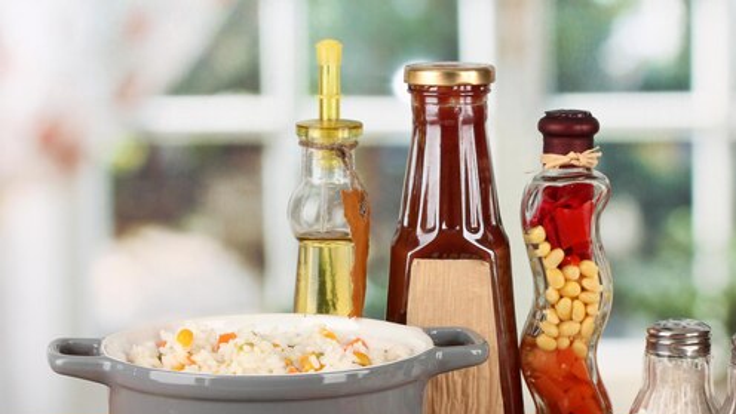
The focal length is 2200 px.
Operator: Camera-to-gray ceramic pot range? Roughly is fine.
Robot: 1.3 m.
